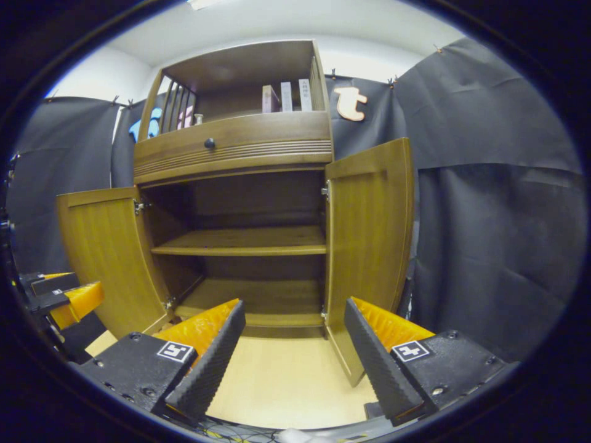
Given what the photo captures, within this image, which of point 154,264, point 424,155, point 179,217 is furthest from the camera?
point 424,155

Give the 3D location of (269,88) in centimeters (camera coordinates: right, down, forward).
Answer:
(-9.2, -54.1, 54.5)

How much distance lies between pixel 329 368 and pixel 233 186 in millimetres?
714

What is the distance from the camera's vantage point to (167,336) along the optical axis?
75 millimetres

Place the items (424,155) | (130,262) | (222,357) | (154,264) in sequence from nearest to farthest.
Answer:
(222,357), (130,262), (154,264), (424,155)

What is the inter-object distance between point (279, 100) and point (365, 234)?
663 mm

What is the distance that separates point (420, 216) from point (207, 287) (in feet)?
3.553

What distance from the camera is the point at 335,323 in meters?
0.374

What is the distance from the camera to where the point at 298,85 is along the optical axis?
59.0 cm

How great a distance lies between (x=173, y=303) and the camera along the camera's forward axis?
47.7 cm

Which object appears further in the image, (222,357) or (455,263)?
(455,263)

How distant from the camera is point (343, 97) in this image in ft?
2.740

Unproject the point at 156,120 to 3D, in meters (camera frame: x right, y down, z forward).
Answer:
(-0.424, -0.358, 0.412)

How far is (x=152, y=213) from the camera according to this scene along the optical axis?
440 millimetres

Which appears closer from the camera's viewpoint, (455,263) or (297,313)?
(297,313)

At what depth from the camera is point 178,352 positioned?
2.32 inches

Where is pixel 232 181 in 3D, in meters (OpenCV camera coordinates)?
(-0.227, -0.166, 0.670)

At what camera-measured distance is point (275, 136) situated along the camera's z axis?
365 mm

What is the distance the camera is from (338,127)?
0.865m

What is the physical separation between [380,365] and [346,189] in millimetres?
260

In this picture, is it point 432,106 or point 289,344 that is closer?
point 289,344

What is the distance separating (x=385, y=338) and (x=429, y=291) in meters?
1.037

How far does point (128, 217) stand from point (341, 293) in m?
0.509
